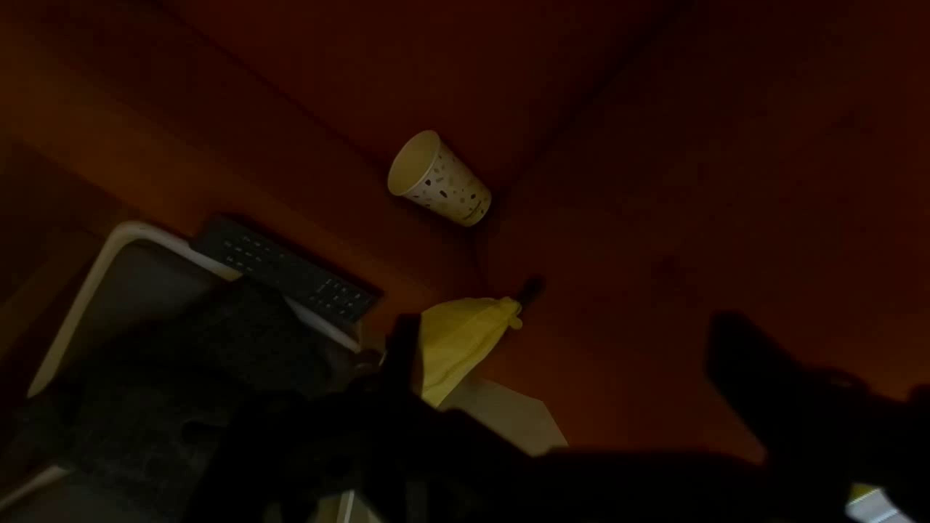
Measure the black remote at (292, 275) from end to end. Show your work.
Real size ≈ 16.6 cm
Endpoints: (201, 230), (366, 311)
Size in pixels = √((366 − 201)² + (311 − 230)²) = 184 px
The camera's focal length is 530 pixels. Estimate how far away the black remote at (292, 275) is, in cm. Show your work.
Distance from the camera = focal length × real size / size in pixels = 530 × 16.6 / 184 = 47.8 cm
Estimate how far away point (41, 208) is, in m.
1.122
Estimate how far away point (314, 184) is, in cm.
53.6
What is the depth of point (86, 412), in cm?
66.4
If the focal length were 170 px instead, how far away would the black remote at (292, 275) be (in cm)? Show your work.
Distance from the camera = focal length × real size / size in pixels = 170 × 16.6 / 184 = 15.3 cm
